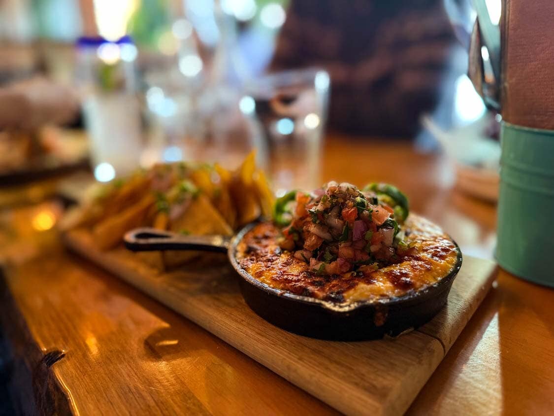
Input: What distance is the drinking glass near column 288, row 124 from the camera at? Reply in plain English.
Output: 27.1in or so.
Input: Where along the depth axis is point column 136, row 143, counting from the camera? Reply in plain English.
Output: 33.6in from the camera.
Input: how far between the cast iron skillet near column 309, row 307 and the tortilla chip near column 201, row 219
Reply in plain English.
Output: roughly 6.5in
